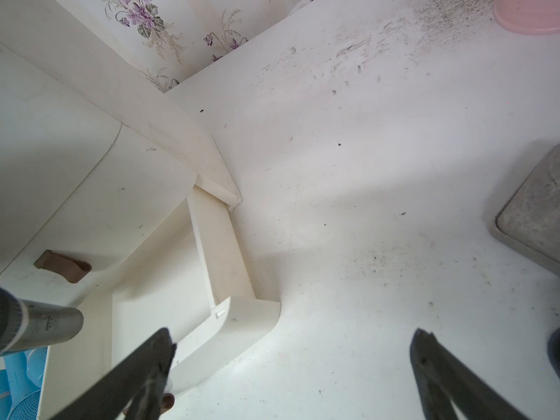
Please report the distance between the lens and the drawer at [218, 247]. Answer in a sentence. Measured from the camera, the drawer at [218, 247] is 23.2 cm away.
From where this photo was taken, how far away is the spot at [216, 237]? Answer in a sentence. The camera is separated from the spot at [216, 237] by 24.0 cm.
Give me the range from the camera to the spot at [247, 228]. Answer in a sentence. In camera coordinates, the spot at [247, 228] has a depth of 29.2 cm.
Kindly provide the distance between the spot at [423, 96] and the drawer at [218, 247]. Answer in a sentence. The direct distance between the spot at [423, 96] and the drawer at [218, 247] works out to 25.3 cm.
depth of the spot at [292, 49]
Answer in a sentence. The distance from the camera to the spot at [292, 49] is 37.7 cm.
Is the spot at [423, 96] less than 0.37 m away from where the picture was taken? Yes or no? yes
